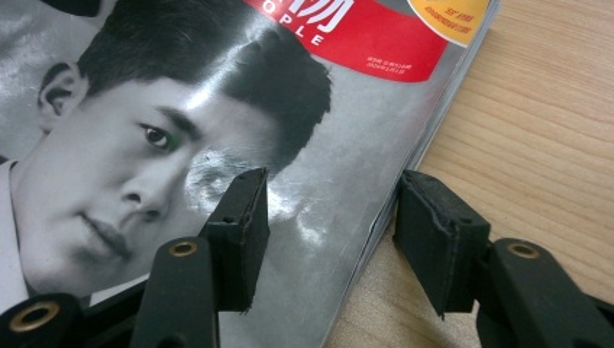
The distance between the lens and pixel <345, 242> is 9.3cm.
The range from the camera to pixel <565, 186> is 11.3cm.
Pixel <322, 268> has a depth from the camera of 9.0cm.
Measured in 3D, the distance from pixel <458, 163> to pixel <345, 242> is 6.1cm.
The estimated depth of pixel <591, 254> from the camera is 10.1cm.
Compared with pixel <71, 276>, pixel <462, 86> is farther from the lens by 4.7cm.
The distance from the camera to pixel <458, 163> is 12.2cm.
